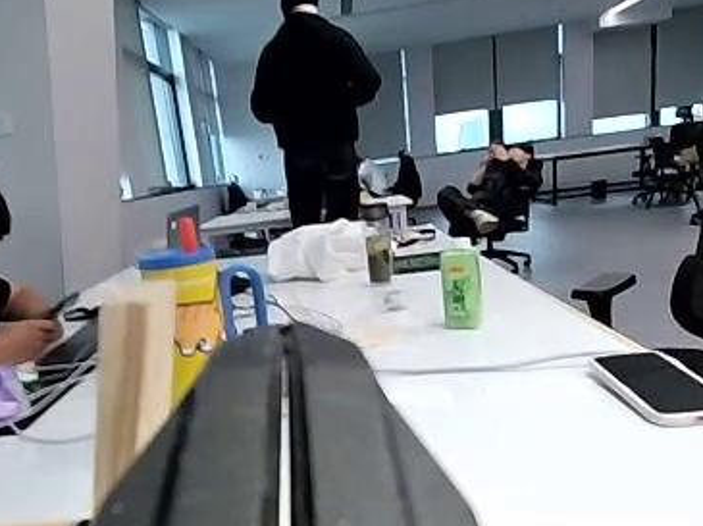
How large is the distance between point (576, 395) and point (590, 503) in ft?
0.717

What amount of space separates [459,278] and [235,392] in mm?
874

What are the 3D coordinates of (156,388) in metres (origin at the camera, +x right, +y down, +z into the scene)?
(-0.059, 0.038, 0.169)

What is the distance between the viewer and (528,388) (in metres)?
0.697

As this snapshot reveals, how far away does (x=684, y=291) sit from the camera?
1.727m

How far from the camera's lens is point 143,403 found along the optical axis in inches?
6.51

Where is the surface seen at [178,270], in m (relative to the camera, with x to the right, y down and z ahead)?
(-0.180, 0.007, 0.592)

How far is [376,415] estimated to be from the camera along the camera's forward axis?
0.228 ft

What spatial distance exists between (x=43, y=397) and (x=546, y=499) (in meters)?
0.685

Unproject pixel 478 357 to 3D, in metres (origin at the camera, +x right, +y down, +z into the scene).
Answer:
(0.169, 0.129, 0.813)

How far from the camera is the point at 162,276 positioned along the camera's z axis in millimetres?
591

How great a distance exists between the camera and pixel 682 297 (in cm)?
172.6

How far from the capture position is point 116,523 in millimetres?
57

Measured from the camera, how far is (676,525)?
427mm

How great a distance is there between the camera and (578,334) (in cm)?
88.5
